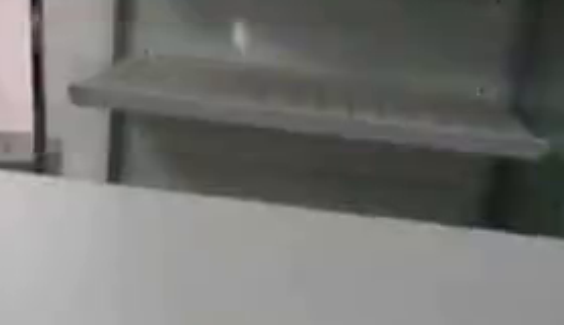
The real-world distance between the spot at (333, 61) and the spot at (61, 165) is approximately 2 ft.
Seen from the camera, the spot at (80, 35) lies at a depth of 4 ft.
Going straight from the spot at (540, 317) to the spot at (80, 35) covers 4 ft.
